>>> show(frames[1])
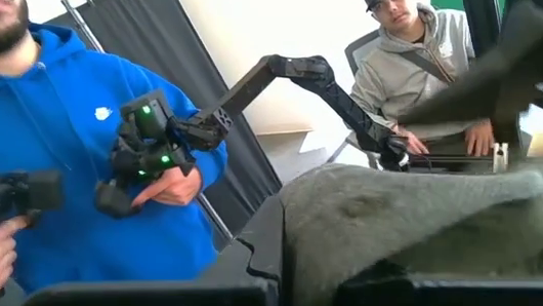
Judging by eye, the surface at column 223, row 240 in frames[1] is 2.44 m from the camera.
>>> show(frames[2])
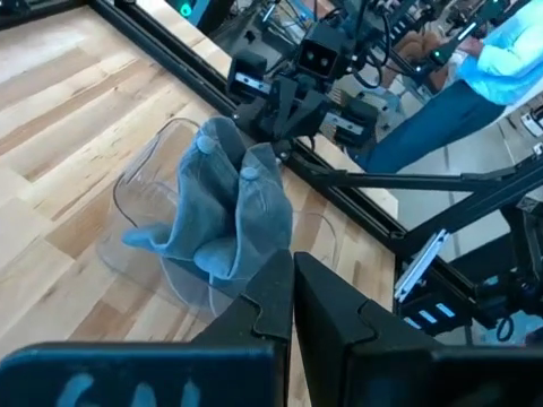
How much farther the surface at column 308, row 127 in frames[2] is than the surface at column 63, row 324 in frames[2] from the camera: 0.10 m.
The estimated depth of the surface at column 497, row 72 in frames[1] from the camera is 0.18 m.
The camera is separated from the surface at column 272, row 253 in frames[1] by 0.07 m.
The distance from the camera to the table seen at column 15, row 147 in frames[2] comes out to 0.40 m.
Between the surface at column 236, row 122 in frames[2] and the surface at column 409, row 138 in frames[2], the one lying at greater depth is the surface at column 409, row 138 in frames[2].
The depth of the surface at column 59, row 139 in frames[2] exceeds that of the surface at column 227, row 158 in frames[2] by 0.10 m.
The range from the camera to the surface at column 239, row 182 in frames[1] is 2.44 m.
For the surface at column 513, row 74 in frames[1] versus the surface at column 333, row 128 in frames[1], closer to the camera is the surface at column 513, row 74 in frames[1].
